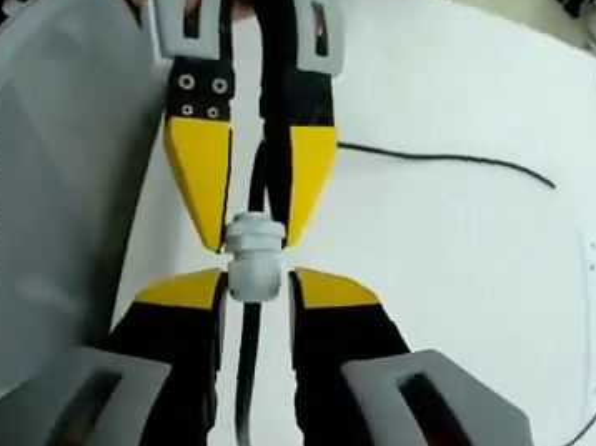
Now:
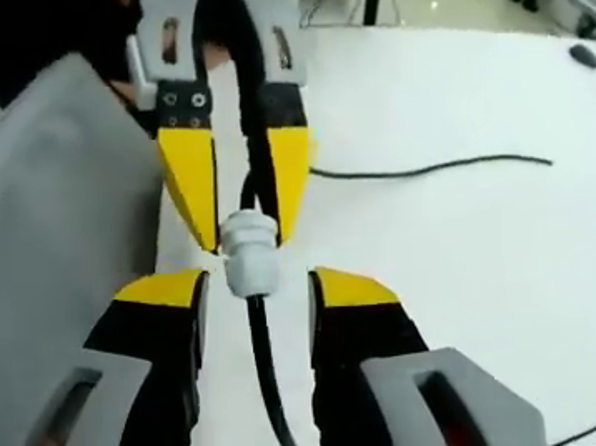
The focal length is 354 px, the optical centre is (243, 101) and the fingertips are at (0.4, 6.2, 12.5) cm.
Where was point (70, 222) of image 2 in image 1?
[62, 141]
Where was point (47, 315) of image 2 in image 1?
[28, 235]
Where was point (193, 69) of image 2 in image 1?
[217, 46]
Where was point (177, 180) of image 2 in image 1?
[185, 174]
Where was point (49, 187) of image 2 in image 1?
[44, 106]
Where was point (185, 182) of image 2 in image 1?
[195, 180]
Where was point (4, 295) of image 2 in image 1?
out of view
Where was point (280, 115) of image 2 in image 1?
[307, 110]
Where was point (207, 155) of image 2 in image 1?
[222, 152]
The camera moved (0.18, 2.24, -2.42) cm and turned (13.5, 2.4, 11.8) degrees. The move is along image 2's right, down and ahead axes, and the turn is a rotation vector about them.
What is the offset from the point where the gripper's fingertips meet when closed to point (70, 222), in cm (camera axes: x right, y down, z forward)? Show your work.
Same point in image 1: (62, 141)
Lens distortion: too large to triangulate
Depth by eye ≈ 28.0 cm
Right of the camera ≈ -15.7 cm
Down from the camera ≈ 11.0 cm
From the fingertips = (right, down, depth) - fingertips = (-15.7, 11.0, 28.0) - (0.4, 6.2, 12.5) = (-16.1, 4.8, 15.5) cm
Between the fingers? no
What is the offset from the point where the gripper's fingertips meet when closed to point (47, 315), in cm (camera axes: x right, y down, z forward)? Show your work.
Same point in image 1: (28, 235)
Lens distortion: too large to triangulate
Depth by eye ≈ 21.9 cm
Right of the camera ≈ -16.2 cm
Down from the camera ≈ 17.7 cm
From the fingertips = (right, down, depth) - fingertips = (-16.2, 17.7, 21.9) - (0.4, 6.2, 12.5) = (-16.6, 11.5, 9.4) cm
Between the fingers? no
